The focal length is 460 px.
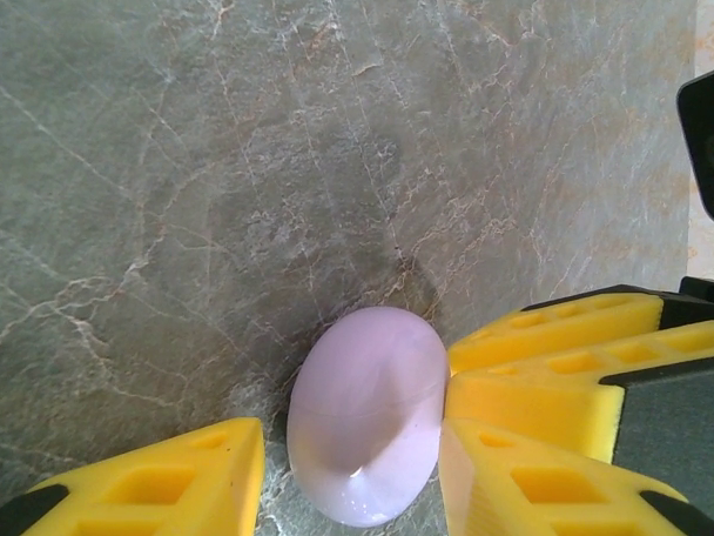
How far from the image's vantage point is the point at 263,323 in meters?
0.10

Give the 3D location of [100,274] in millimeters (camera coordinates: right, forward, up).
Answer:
(-42, 74, -1)

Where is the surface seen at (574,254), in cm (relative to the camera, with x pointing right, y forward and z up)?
(10.9, 23.2, 0.7)

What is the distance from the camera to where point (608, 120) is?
25.7 centimetres

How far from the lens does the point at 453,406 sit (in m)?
0.11

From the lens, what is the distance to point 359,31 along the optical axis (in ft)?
0.37

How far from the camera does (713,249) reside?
0.50 m

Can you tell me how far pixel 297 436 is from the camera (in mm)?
96

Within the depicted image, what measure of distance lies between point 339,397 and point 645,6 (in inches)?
13.03

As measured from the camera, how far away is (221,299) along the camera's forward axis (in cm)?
9.1

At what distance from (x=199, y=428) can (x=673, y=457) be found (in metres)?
0.09

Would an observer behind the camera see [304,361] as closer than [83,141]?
No

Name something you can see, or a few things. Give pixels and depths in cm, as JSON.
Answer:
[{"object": "lilac case", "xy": [368, 419], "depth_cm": 9.5}]

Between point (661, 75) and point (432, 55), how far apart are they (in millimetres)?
291

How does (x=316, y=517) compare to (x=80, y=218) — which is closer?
(x=80, y=218)

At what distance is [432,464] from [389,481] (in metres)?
0.02

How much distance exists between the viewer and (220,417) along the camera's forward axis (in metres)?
0.09

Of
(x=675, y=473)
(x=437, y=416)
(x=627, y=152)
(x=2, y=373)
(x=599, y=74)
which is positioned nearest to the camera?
(x=2, y=373)
